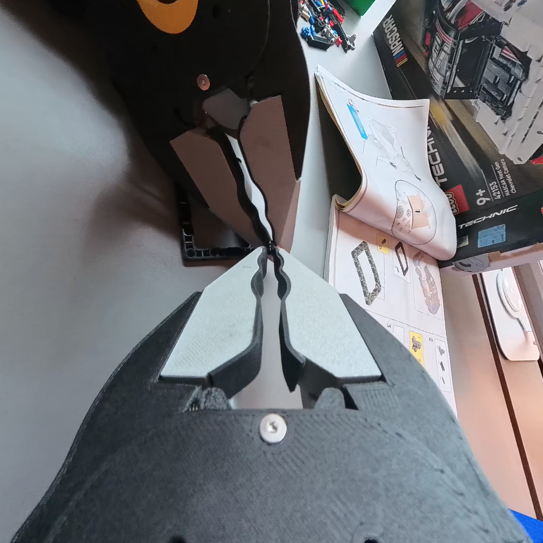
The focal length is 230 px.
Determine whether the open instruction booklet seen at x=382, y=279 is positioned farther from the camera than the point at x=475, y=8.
no
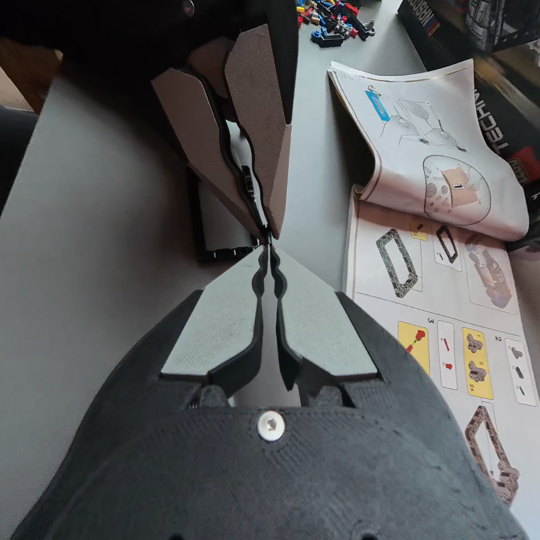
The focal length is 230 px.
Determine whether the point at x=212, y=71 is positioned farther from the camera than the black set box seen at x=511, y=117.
no
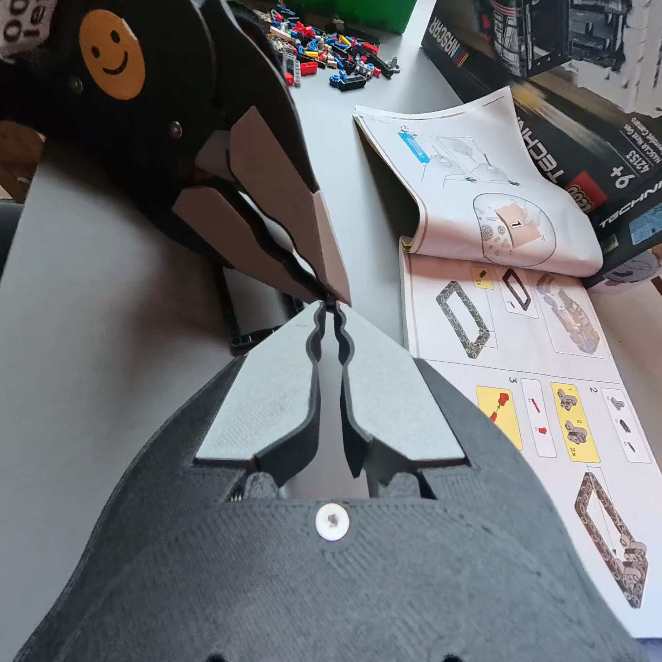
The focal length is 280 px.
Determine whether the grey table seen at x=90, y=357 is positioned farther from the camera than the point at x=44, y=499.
yes
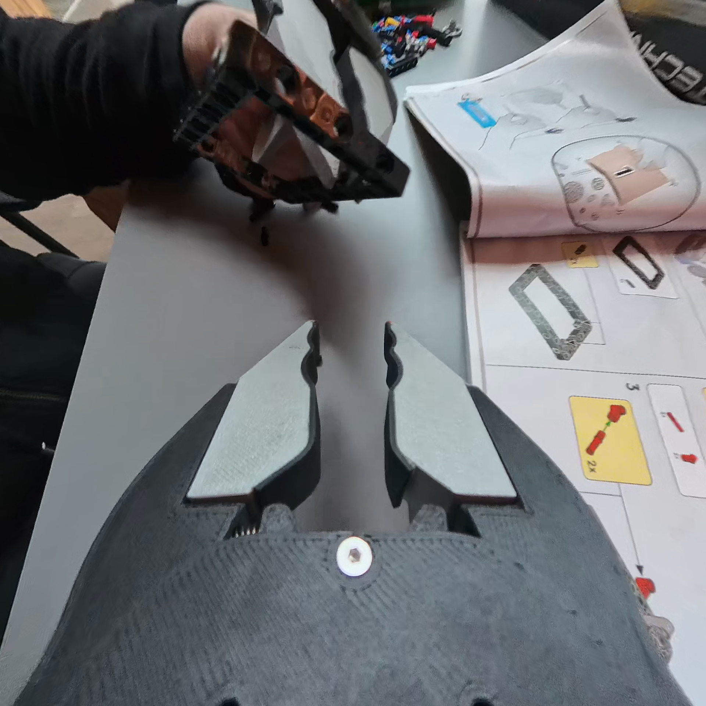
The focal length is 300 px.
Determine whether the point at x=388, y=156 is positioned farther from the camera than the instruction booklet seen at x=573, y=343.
no
